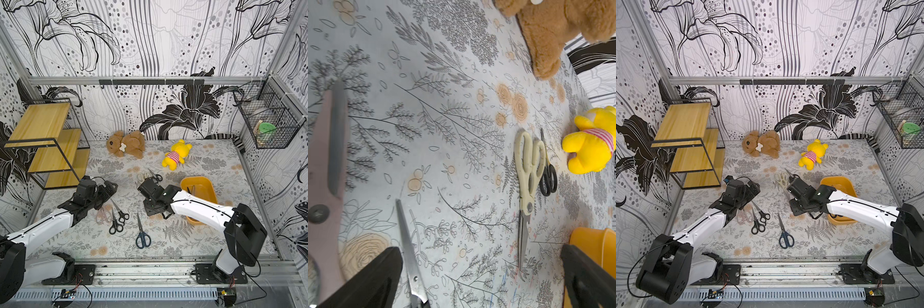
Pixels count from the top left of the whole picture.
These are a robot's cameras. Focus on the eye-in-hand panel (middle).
Q: how far is the cream kitchen shears at pixel (529, 206) away from the gripper tips
Report lengths in cm. Answer in JSON.
A: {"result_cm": 19.8}
